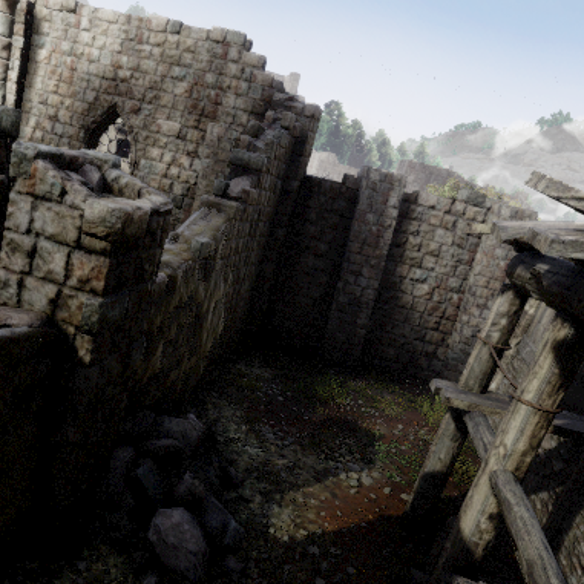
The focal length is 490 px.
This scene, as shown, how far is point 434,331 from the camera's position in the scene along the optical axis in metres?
16.8

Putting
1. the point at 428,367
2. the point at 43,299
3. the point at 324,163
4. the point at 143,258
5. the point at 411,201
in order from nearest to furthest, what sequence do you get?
1. the point at 43,299
2. the point at 143,258
3. the point at 411,201
4. the point at 428,367
5. the point at 324,163

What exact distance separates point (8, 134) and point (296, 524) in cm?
701

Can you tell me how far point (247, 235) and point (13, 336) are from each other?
8.10 meters

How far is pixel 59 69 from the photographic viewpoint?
15.3 meters

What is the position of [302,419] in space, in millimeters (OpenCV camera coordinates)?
(236, 2991, 11670)

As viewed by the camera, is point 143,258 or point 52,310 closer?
point 52,310

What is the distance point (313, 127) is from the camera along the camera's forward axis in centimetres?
1446

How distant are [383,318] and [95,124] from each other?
11331mm

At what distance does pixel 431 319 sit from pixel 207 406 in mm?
8892

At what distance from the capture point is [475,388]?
780cm

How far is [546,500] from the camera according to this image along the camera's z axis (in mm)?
8937

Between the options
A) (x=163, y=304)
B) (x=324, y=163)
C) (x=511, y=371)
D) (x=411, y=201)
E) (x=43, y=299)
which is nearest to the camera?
(x=43, y=299)

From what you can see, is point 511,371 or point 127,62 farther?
point 127,62

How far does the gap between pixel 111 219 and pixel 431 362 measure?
46.2 ft

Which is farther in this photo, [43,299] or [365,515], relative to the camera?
[365,515]

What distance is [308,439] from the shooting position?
35.3 feet

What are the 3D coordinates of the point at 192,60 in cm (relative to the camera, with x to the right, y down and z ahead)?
(-300, -696, 1445)

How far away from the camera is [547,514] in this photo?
28.7 feet

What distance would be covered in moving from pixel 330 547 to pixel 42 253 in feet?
18.8

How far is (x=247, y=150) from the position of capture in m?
11.9

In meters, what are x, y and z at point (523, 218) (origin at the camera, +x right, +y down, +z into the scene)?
(7.19, -2.31, 15.62)

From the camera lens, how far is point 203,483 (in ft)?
26.0
